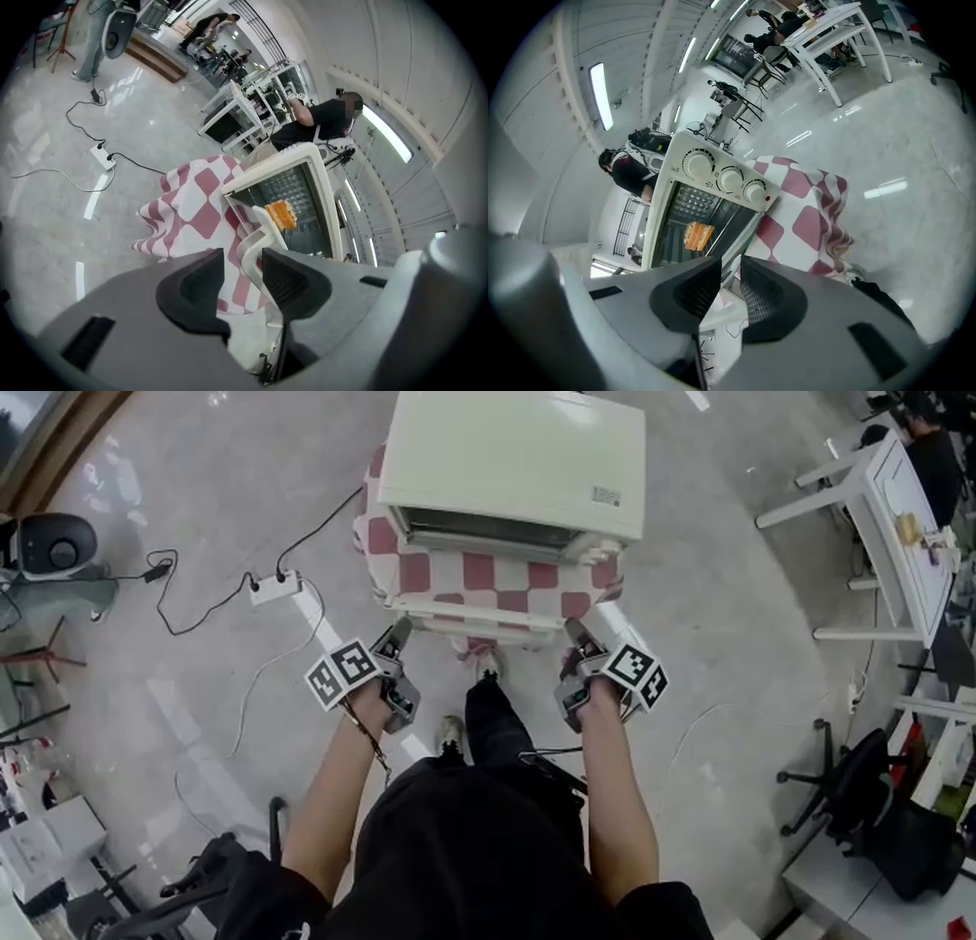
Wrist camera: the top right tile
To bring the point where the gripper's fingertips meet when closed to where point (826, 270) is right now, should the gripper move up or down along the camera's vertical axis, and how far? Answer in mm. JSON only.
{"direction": "down", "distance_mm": 99}

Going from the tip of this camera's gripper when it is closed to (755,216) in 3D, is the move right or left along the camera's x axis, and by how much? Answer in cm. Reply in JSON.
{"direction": "right", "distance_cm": 7.0}

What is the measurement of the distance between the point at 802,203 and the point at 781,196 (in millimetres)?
61

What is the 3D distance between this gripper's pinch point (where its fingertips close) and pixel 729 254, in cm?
27.3

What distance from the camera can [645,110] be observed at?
2.465 metres

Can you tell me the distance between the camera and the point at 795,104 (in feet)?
4.403

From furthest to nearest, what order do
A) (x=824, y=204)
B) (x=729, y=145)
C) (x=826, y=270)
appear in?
(x=729, y=145)
(x=824, y=204)
(x=826, y=270)

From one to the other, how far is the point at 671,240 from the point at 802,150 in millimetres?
1444

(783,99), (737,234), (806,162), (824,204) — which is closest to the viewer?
(824,204)

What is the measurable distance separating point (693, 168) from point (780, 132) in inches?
72.08

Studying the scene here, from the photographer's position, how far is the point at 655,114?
289.8cm

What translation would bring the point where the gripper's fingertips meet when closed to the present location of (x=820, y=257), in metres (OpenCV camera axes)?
(0.175, 0.060, 0.066)

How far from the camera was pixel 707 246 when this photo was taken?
355 millimetres

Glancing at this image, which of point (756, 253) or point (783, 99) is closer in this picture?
point (756, 253)

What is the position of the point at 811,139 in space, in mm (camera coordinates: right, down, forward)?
(879, -652, 1033)

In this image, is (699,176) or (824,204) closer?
(699,176)

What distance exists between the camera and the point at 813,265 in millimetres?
171

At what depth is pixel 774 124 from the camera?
169.8 centimetres

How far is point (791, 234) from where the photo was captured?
232 mm

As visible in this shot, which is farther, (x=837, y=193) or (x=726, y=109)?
(x=726, y=109)

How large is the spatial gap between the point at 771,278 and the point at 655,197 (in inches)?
8.34

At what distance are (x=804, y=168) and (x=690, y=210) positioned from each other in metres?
0.467

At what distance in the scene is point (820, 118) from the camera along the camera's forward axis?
3.128 feet

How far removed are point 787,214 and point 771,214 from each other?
4.8cm

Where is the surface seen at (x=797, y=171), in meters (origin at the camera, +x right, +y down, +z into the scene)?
(0.169, -0.069, 0.267)

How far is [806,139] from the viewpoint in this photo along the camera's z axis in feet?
3.590

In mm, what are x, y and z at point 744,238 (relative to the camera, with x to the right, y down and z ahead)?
(37, 118, 325)
